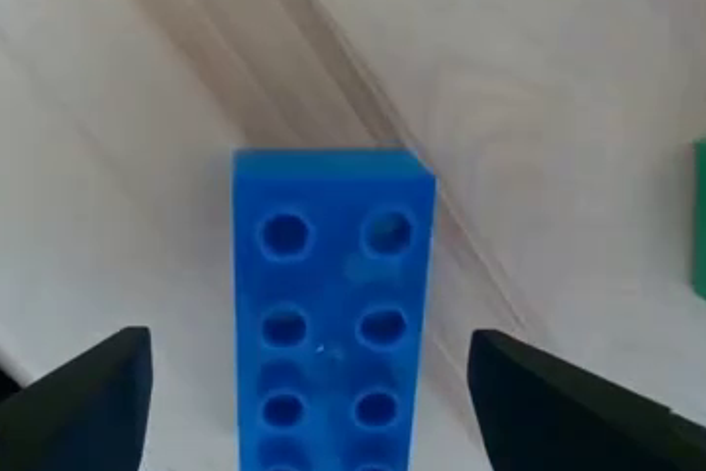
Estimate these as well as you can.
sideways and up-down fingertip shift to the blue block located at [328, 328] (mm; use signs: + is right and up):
[+0, +7]
